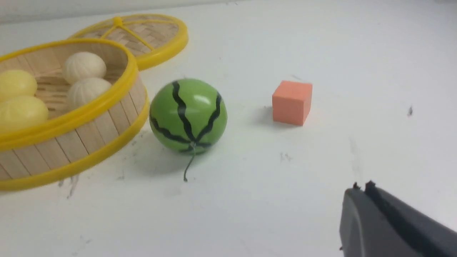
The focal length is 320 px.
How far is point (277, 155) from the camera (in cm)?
31.3
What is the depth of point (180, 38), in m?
0.53
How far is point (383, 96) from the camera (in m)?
0.37
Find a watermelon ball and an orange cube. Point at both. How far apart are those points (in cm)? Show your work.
Watermelon ball: at (187, 111), depth ≈ 28.2 cm
Orange cube: at (292, 94), depth ≈ 33.5 cm
Gap across the image ≈ 10.3 cm
Depth gap = 33.5 - 28.2 = 5.3 cm
Straight-line distance = sqrt(gap across the image^2 + depth gap^2) = sqrt(10.3^2 + 5.3^2) = 11.6 cm
